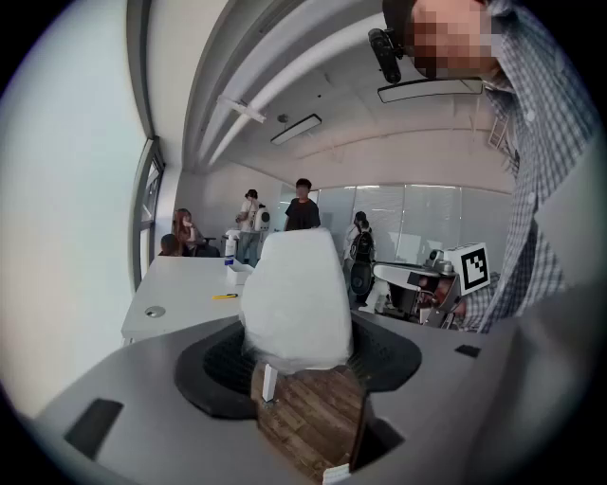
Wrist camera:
Find the depth of the point at (340,144). [metres] Answer: Approx. 3.28 m
So how far away from us is the point at (285,247) in this picture, in metres? Answer: Approx. 0.09 m
Does the gap between the lens and the point at (346,217) exceed 1.6 m? (Y/N) Answer: Y
Tell me how far into the scene the point at (182,272) sits, measured from the camera. [metres] Answer: Approx. 0.64 m
From where this photo was taken, how far away is the point at (336,127), in metres? Answer: Approx. 2.63 m
whether the point at (169,240) is farther from the viewer than the point at (337,213)
(Y/N) Answer: N
